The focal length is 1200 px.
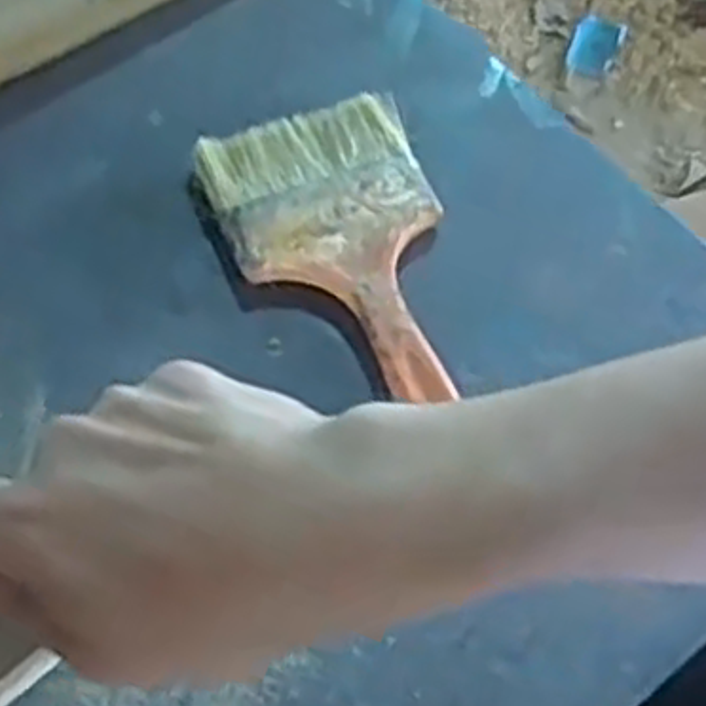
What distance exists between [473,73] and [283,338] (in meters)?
0.174

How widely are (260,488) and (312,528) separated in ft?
0.057

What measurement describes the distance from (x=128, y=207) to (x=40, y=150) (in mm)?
48

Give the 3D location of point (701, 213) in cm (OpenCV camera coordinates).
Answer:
(43.1, -17.2, 150.2)

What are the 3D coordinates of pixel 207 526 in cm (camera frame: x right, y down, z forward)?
(-3.6, 4.3, 29.6)

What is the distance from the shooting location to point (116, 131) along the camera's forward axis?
53.1 cm

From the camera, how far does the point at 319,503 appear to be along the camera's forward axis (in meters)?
0.291

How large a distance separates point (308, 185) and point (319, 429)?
21.9 centimetres

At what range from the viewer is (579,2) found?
5.695 ft

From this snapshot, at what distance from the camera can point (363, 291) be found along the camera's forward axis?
0.488 m

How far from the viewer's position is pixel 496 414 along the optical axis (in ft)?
0.999

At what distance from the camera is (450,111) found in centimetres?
55.3

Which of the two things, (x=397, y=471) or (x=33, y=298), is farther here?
(x=33, y=298)

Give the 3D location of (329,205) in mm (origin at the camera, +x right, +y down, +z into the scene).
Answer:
(-10, -62, 505)

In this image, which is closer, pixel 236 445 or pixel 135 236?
pixel 236 445

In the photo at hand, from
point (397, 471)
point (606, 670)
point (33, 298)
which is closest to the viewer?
point (397, 471)

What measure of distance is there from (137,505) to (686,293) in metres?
0.298

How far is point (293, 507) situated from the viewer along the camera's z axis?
29.3 cm

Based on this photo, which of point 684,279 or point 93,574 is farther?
point 684,279

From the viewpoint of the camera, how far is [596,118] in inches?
63.29

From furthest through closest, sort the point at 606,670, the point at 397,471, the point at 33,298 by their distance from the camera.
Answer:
the point at 33,298
the point at 606,670
the point at 397,471

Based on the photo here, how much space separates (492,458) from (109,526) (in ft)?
0.326

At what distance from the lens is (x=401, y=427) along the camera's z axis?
1.007ft
